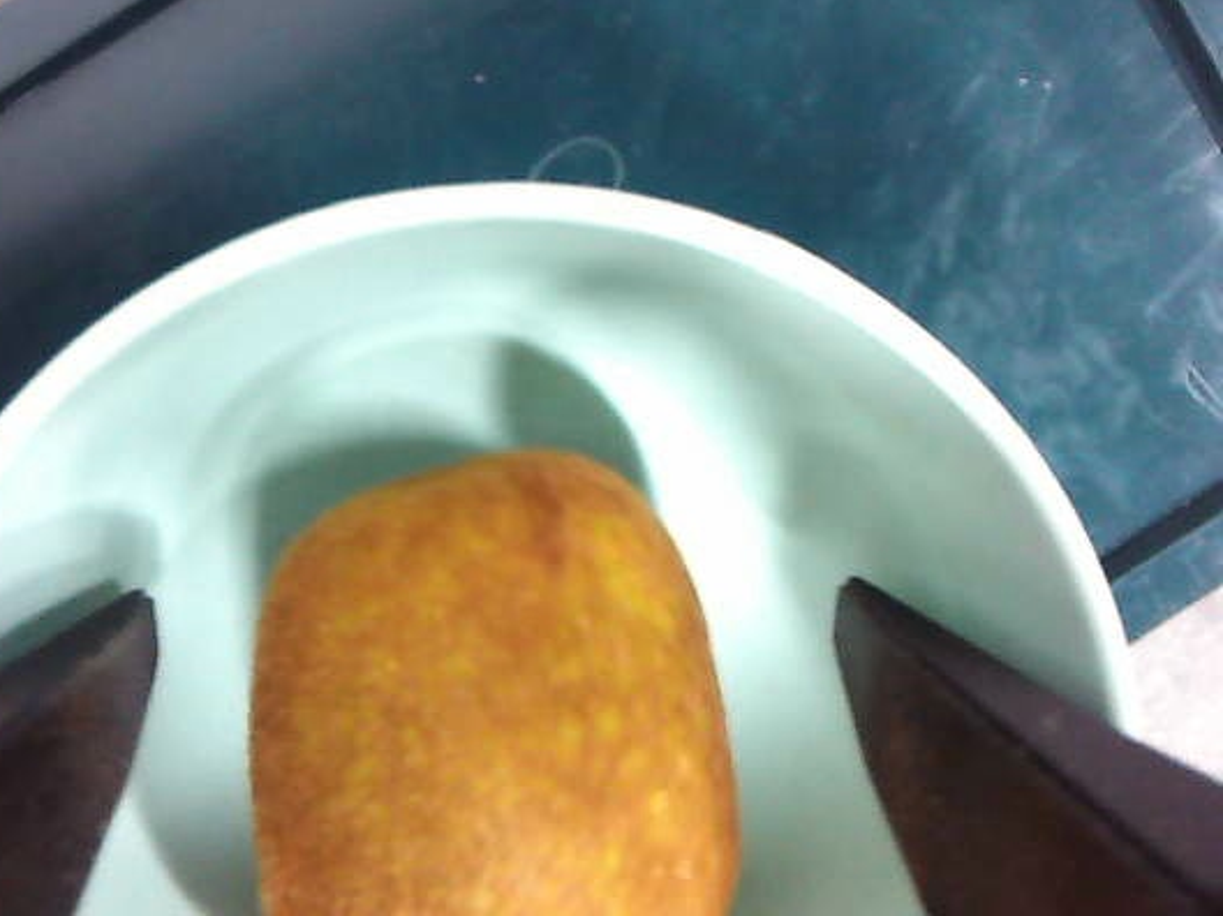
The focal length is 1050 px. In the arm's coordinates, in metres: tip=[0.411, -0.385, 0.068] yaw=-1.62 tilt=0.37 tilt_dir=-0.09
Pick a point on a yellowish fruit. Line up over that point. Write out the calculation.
Yellowish fruit: pixel (498, 697)
Going straight down, the gripper lands at: (509, 613)
Error right in the image ~ -0.002 m
Error up in the image ~ -0.005 m
Image right, in the arm's axes = (cos(yaw), sin(yaw)) = (cos(-1.62), sin(-1.62)) = (-0.049, -0.999)
Image up, in the arm's axes = (-sin(yaw), cos(yaw)) = (0.999, -0.049)
Move = error right * image right + error up * image up = -0.002 * (-0.049, -0.999) + (-0.005) * (0.999, -0.049) = (-0.005, 0.002) m
Target = tip + move = (0.411, -0.385) + (-0.005, 0.002) = (0.406, -0.383) m
Distance to move = sqrt((-0.005)**2 + 0.002**2) = 0.005 m
Lined up to begin with (within 0.02 m)? 0.005 < 0.02, so yes
